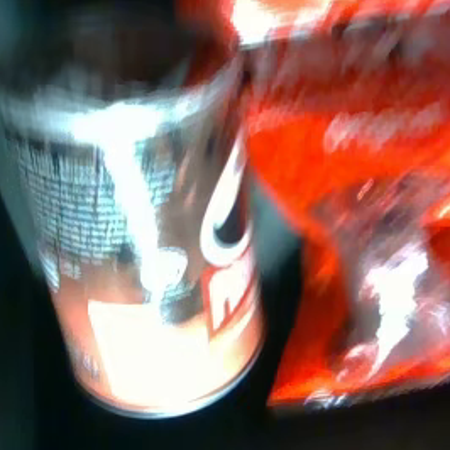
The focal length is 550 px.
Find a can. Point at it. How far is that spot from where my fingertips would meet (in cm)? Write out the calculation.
Where the fingertips would meet: pixel (221, 421), depth ≈ 9.5 cm
Can: pixel (112, 98), depth ≈ 11.1 cm
Ahead = object depth - fingertip depth = 11.1 - 9.5 = 1.6 cm
Right of the fingertips ≈ -2.2 cm
Down from the fingertips ≈ -6.0 cm
Straight-line distance = sqrt(ahead^2 + right^2 + down^2) = sqrt(1.6^2 + (-2.2)^2 + (-6.0)^2) = 6.6 cm
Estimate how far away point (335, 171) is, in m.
0.16
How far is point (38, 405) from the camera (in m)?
0.20
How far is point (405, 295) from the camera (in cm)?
17.0
